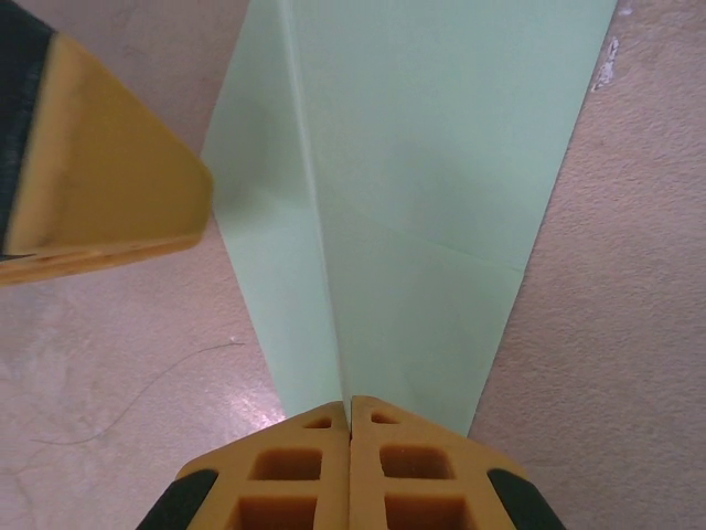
Moving straight along its axis, the tool tip reaches the level of the paper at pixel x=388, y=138 after 1.9 inches.
The horizontal and vertical correction to target the paper is 0.3 inches to the right and 2.0 inches up.
